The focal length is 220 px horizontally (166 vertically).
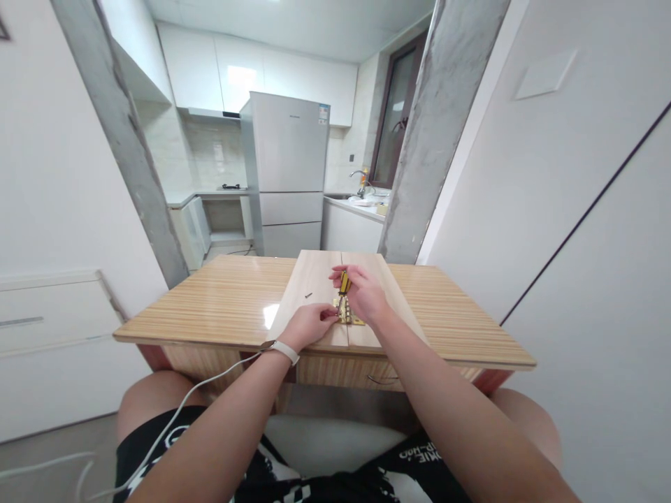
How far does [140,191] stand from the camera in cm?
50.9

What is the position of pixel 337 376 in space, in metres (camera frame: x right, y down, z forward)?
(0.004, 0.376, 0.505)

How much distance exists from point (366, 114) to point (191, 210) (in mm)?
1979

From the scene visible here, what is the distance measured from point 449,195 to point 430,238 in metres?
0.225

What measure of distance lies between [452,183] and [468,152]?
4.88 inches

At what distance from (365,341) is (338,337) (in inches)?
2.21

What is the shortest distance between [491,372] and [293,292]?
50.0 cm

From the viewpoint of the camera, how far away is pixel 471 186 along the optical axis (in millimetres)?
764

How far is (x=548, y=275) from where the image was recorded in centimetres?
66.6

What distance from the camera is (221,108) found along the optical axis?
5.983 ft

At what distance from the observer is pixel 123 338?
0.457 metres

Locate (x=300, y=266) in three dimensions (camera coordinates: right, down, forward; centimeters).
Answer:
(-12.6, 6.9, 77.5)

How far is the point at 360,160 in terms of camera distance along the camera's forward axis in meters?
2.284

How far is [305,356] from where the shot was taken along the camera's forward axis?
0.468 m

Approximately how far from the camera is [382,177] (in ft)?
7.346

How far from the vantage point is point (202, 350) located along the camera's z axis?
0.480 metres

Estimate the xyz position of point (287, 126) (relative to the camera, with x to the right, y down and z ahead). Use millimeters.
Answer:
(-319, -1106, 1413)
